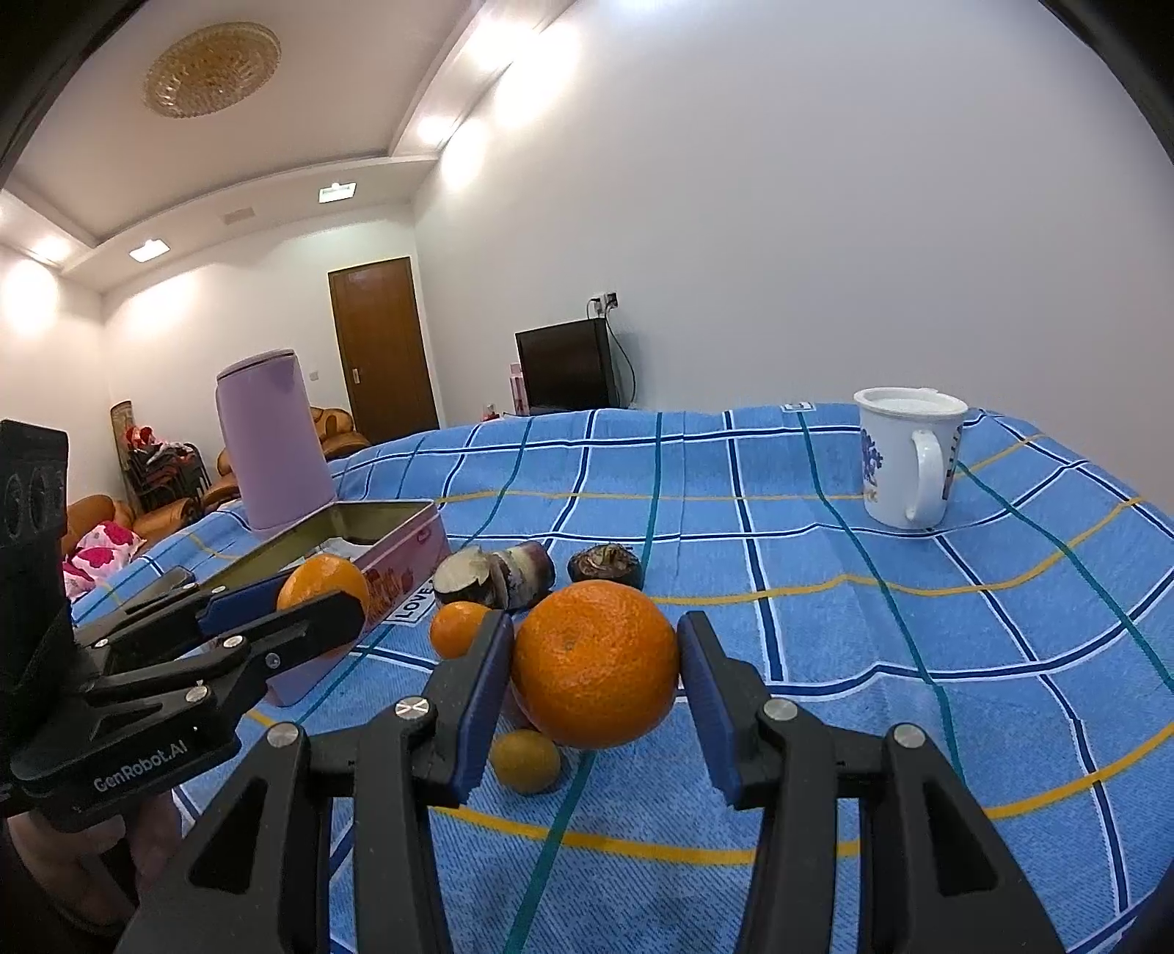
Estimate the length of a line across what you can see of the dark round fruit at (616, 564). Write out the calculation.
Actual size ≈ 4.7 cm
Endpoints: (569, 559), (643, 568)
Size in pixels = √((643 − 569)² + (568 − 559)²) = 75 px
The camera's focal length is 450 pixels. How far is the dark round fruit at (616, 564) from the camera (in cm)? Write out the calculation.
Depth = focal length × actual size ÷ size in pixels = 450 × 4.7 ÷ 75 = 28.2 cm
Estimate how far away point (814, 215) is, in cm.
101.8
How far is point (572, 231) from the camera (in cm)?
192.2
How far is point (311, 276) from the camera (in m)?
3.367
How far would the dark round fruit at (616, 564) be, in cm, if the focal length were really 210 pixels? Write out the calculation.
Depth = focal length × actual size ÷ size in pixels = 210 × 4.7 ÷ 75 = 13.2 cm
